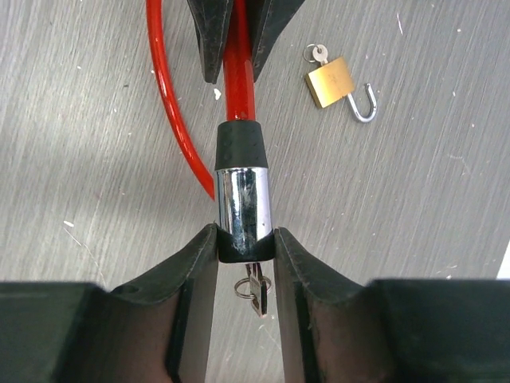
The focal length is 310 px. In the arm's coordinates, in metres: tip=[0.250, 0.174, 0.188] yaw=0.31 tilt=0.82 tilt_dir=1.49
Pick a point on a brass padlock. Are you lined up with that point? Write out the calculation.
Brass padlock: at (330, 83)
Going straight down, the gripper lands at: (246, 232)
Gap right in the picture ~ 0.154 m
Gap up in the picture ~ 0.111 m
Picture right, in the arm's axes = (cos(yaw), sin(yaw)) = (cos(0.31), sin(0.31)) = (0.952, 0.305)
Picture up, in the arm's axes = (-sin(yaw), cos(yaw)) = (-0.305, 0.952)
Move = gap right * picture right + gap up * picture up = 0.154 * (0.952, 0.305) + 0.111 * (-0.305, 0.952) = (0.113, 0.153) m
New position = tip + move = (0.250, 0.174) + (0.113, 0.153) = (0.363, 0.327) m
Length of the move = sqrt(0.113**2 + 0.153**2) = 0.190 m
Lined up (within 0.02 m)? 0.190 >= 0.02, so no
